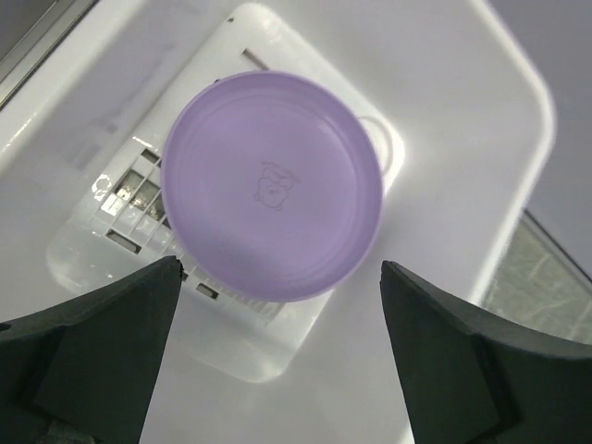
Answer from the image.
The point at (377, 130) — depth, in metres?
0.383 m
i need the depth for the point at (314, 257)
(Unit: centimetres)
33.3 cm
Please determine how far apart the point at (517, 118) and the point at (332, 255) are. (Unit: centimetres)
19.2 cm
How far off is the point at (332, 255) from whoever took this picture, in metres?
0.337 m
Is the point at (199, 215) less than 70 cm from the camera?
Yes
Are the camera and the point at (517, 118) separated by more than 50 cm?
No
